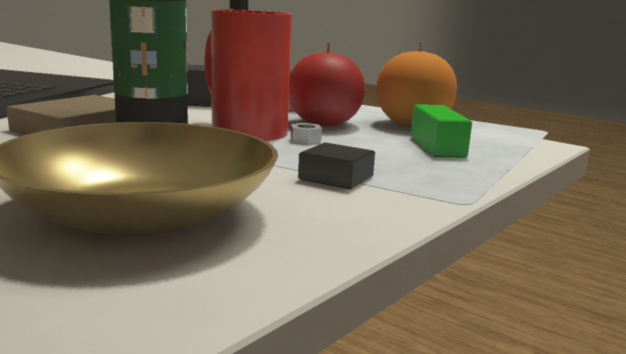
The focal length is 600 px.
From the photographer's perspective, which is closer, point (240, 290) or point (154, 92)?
point (240, 290)

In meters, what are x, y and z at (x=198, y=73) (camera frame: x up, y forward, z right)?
(0.115, 0.666, -0.126)

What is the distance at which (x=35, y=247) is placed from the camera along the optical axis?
0.30m

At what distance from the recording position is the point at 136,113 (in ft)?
1.60

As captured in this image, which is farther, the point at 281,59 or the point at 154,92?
the point at 281,59

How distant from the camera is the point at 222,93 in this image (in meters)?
0.53

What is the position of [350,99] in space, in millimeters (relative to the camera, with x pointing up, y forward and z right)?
(75, 578, 36)

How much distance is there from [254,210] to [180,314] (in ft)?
0.42

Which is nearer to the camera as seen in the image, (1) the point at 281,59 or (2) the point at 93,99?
(1) the point at 281,59

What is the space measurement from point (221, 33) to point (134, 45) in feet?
0.25

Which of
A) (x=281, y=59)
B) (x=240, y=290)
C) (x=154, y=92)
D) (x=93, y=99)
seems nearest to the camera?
(x=240, y=290)

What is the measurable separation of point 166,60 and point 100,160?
124mm

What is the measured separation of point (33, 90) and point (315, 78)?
1.039ft

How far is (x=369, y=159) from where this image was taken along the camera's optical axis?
0.43 meters

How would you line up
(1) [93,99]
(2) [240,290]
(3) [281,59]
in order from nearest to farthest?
1. (2) [240,290]
2. (3) [281,59]
3. (1) [93,99]

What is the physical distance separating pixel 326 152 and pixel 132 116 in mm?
172

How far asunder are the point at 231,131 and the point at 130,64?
132 millimetres

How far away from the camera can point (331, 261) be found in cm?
29.7

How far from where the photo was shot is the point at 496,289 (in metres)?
1.73

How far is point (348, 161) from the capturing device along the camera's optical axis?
1.328 feet

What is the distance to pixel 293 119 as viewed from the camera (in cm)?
63.1

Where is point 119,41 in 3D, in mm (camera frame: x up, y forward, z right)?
(106, 476, -152)

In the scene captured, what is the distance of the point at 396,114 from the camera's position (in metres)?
0.60
